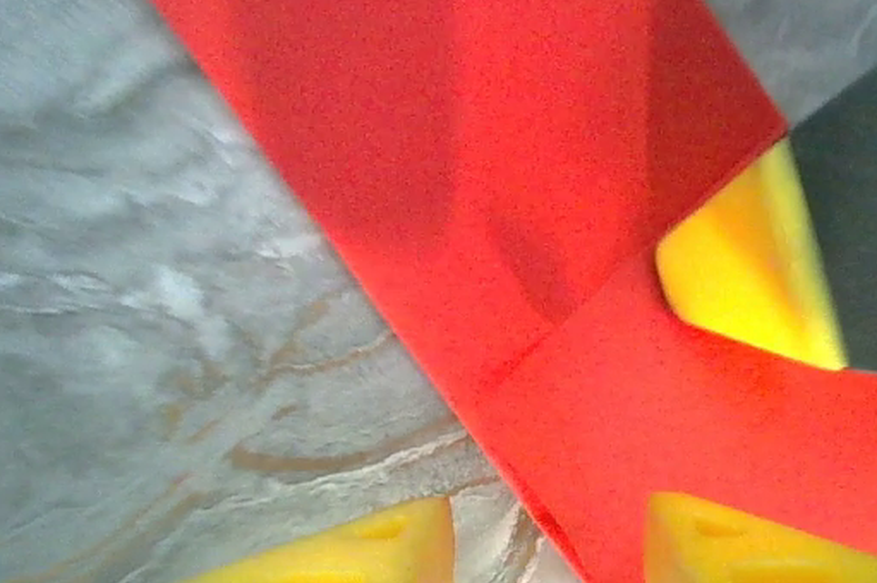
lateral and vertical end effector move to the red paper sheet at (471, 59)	Left: 14 mm, up: 54 mm
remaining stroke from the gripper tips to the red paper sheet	66 mm
